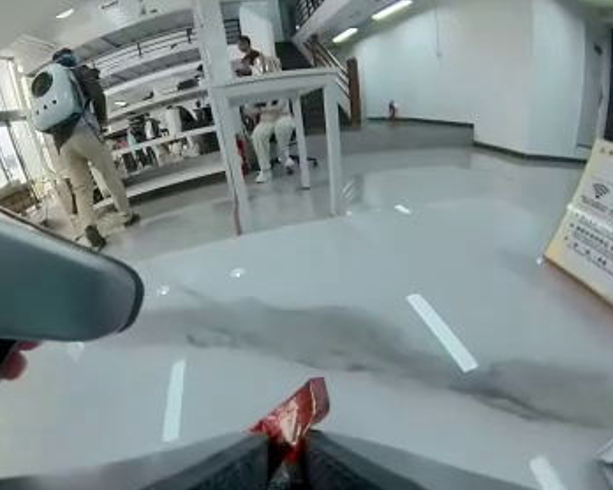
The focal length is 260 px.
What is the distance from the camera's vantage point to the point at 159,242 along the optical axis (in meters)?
1.625

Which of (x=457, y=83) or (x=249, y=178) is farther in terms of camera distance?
(x=457, y=83)

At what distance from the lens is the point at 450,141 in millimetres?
3917

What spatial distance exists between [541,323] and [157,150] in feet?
12.300

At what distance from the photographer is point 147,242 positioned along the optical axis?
1677 millimetres

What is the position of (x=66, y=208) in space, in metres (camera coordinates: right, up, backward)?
(-2.630, 0.530, -2.356)

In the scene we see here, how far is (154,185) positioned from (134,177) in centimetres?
75.2

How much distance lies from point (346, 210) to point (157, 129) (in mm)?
2260

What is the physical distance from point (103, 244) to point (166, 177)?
53.46 inches

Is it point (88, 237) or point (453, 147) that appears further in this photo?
point (453, 147)

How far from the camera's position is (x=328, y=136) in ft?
4.479

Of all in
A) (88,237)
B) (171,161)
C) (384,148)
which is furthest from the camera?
(384,148)

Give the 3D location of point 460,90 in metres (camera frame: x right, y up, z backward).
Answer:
(2.501, 2.631, -3.916)

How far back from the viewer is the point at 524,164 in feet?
9.347

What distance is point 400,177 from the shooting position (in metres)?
2.280

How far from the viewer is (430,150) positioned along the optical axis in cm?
354.4

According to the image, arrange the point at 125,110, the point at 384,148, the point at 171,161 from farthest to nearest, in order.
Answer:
1. the point at 384,148
2. the point at 171,161
3. the point at 125,110

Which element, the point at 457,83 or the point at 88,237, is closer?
the point at 88,237

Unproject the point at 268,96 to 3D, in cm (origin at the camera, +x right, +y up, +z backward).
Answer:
(-19.5, 81.1, -138.7)

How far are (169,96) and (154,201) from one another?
110.4 cm

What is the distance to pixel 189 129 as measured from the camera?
8.691ft

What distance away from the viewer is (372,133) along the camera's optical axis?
144.14 inches

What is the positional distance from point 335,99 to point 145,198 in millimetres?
2706
